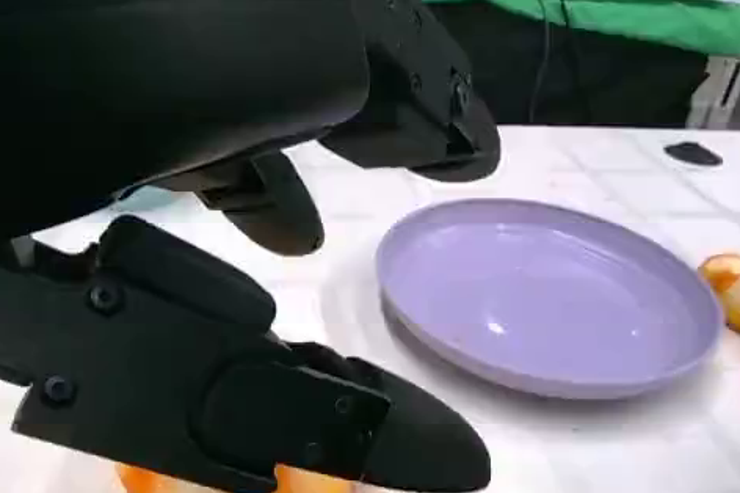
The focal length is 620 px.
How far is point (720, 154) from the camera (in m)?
0.651
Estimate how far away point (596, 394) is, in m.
0.281
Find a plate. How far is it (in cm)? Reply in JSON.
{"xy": [547, 300], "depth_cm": 37.7}
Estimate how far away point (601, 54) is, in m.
0.887
